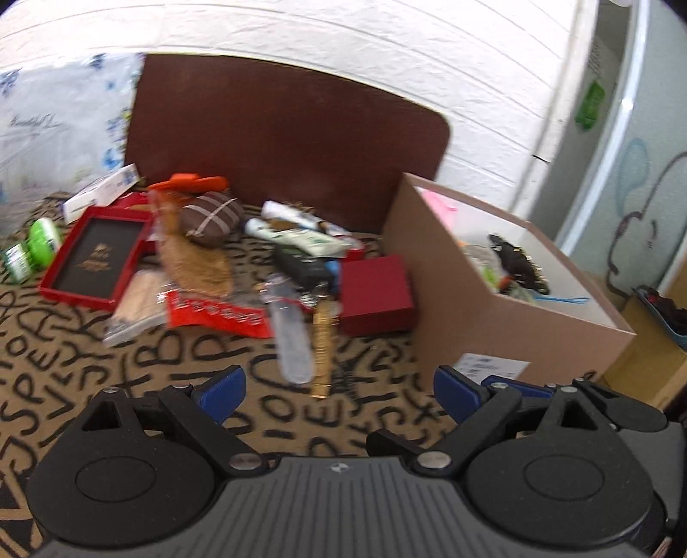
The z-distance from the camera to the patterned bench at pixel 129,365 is 9 in.
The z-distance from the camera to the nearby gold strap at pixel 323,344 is 12 in.
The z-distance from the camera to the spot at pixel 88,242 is 11 in.
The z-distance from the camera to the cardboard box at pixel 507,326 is 9 in.
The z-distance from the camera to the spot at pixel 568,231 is 22 in.
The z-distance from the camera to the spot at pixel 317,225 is 18 in.
